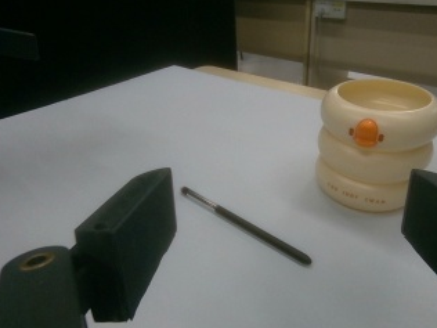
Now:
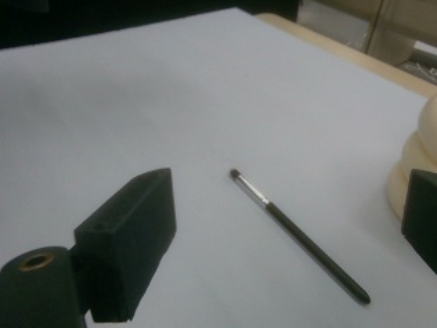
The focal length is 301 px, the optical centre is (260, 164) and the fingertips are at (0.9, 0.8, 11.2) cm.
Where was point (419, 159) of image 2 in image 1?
[329, 142]
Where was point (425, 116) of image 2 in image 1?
[323, 108]
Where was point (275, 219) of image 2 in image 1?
[224, 217]
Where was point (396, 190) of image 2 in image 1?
[320, 174]
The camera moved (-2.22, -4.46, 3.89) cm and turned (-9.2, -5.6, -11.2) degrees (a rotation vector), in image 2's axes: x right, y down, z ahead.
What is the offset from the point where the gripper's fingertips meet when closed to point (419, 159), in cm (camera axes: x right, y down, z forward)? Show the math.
Match in image 1: (329, 142)
Lens distortion: small
Corrected for the turn = (329, 142) rotated by (9.2, 5.6, 11.2) degrees = (371, 109)
Disparity in y = 109 − 159 = -50 px
Pixels from centre = 109 − 164 = -55 px
Depth = (focal length × move down − pixels from centre × move ahead) / disparity = (301 × (-4.46) − (-55) × 3.89) / (-50) = (-1342.46 − (-213.95)) / (-50) = -1128.51 / (-50) = 22.6 cm
Right of the camera ≈ 12.1 cm
Down from the camera ≈ -0.3 cm
Offset = (right, down, depth) − fingertips = (12.1, -0.3, 22.6) − (0.9, 0.8, 11.2) = (11.2, -1.1, 11.4) cm
Is that point where the fingertips would close? no
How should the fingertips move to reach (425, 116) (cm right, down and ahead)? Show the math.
Match in image 1: (323, 108)
Lens distortion: small
Corrected for the turn = (323, 108) rotated by (9.2, 5.6, 11.2) degrees = (373, 71)
Disparity in x = 373 − 425 = -52 px
Pixels from centre = 373 − 260 = 113 px
Depth = (focal length × move right − pixels from centre × move ahead) / disparity = (301 × (-2.22) − 113 × 3.89) / (-52) = (-668.22 − 439.57) / (-52) = -1107.79 / (-52) = 21.3 cm
Right of the camera = (x − centre x) × depth / focal length = (425 − 260) × 21.3 / 301 = 11.7 cm
Down from the camera = (y − centre y) × depth / focal length = (116 − 164) × 21.3 / 301 = -3.4 cm
Offset = (right, down, depth) − fingertips = (11.7, -3.4, 21.3) − (0.9, 0.8, 11.2) = (10.8, -4.2, 10.1) cm
Is that point where the fingertips would close? no
